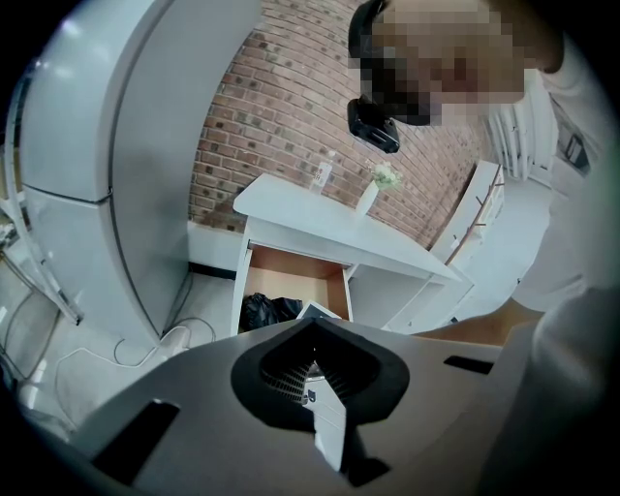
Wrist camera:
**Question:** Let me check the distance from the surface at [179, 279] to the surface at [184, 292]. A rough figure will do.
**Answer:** 86 millimeters

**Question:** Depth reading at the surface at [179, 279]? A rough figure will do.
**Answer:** The depth is 647 millimeters.

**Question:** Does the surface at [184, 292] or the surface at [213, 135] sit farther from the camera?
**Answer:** The farther one is the surface at [184, 292].

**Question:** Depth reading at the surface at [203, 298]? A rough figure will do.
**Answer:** Roughly 715 millimeters from the viewpoint.

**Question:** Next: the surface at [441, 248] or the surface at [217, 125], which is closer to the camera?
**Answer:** Going with the surface at [217, 125].

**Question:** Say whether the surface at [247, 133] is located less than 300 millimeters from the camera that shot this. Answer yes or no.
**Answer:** No

